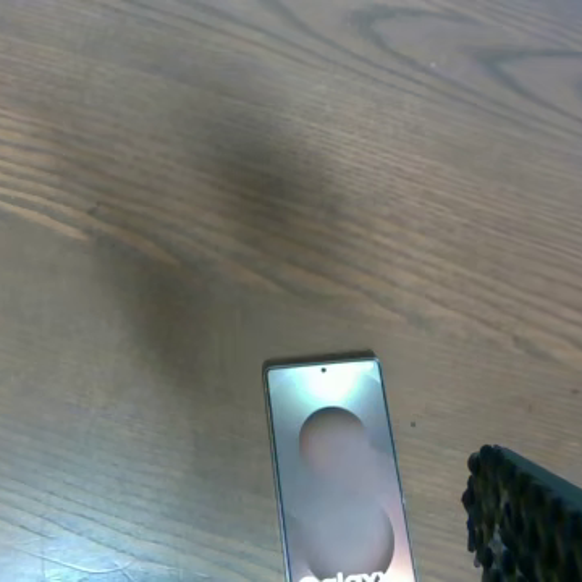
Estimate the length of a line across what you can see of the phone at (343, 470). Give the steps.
Physical size ≈ 7.8 cm
Endpoints: (274, 479), (396, 464)
Size in pixels = √((396 − 274)² + (479 − 464)²) = 123 px
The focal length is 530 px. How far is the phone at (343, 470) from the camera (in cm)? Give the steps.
Distance from the camera = focal length × physical size ÷ size in pixels = 530 × 7.8 ÷ 123 = 33.6 cm
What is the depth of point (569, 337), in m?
0.375
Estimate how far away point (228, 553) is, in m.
0.308
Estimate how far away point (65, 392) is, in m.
0.324
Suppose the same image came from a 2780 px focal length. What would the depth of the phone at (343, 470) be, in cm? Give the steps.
Distance from the camera = focal length × physical size ÷ size in pixels = 2780 × 7.8 ÷ 123 = 176.3 cm
